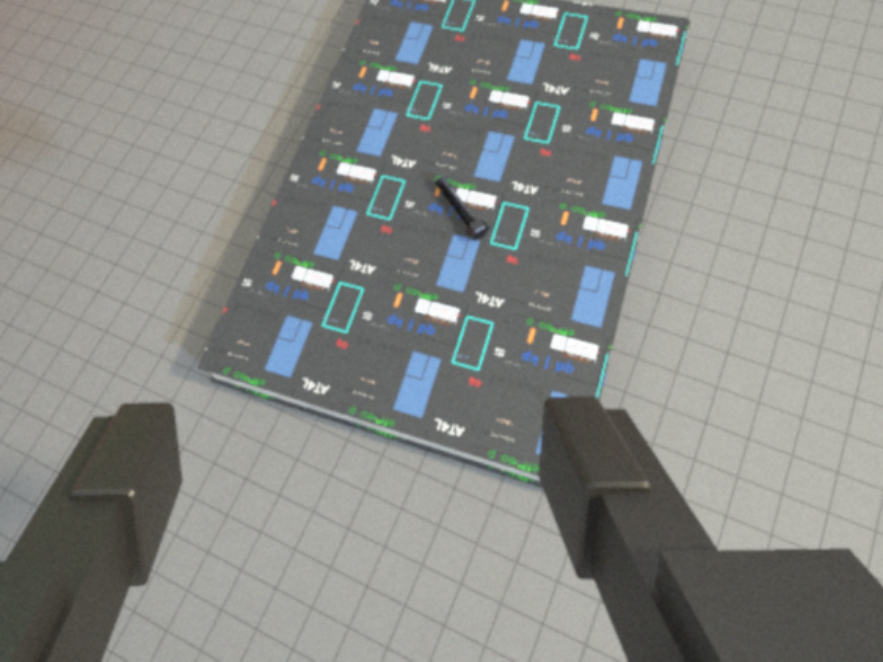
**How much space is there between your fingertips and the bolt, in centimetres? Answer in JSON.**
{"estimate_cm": 19.5}

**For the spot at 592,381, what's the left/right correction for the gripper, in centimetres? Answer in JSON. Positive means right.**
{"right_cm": 8.4}

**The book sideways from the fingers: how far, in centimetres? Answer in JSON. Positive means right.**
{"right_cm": 1.8}

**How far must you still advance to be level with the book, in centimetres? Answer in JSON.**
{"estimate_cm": 18.3}

